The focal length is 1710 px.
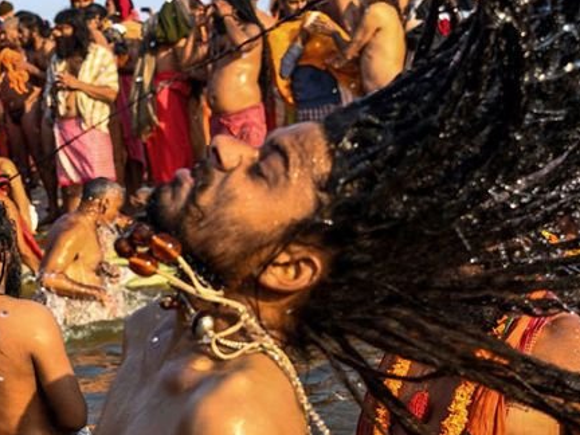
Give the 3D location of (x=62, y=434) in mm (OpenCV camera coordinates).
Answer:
(-836, 796, 6267)

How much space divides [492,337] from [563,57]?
1.66 ft

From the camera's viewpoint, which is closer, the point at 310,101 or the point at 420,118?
the point at 420,118

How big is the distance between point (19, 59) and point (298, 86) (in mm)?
3847

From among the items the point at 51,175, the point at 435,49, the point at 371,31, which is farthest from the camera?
the point at 51,175

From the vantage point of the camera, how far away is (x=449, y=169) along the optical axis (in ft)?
8.79

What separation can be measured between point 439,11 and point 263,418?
0.96m

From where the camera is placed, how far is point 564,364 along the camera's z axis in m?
3.28

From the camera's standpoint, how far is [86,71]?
12.4 meters

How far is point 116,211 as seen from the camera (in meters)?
9.66

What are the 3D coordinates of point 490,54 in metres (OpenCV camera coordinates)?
(0.31, -0.25, 2.64)

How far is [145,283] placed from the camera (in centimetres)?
1104

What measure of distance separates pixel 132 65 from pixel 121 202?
3607 mm

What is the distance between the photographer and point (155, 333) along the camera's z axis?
2995mm

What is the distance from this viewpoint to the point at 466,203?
2.71 meters

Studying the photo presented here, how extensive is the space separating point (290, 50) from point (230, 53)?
7.86 meters

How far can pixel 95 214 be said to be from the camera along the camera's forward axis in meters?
9.35

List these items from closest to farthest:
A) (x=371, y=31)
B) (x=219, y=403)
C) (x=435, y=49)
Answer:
(x=219, y=403), (x=435, y=49), (x=371, y=31)

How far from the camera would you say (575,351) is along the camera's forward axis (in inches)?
130

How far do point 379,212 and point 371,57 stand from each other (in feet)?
24.7

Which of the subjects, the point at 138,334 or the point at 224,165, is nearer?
the point at 224,165

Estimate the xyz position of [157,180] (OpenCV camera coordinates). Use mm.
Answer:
(-972, -271, 12547)
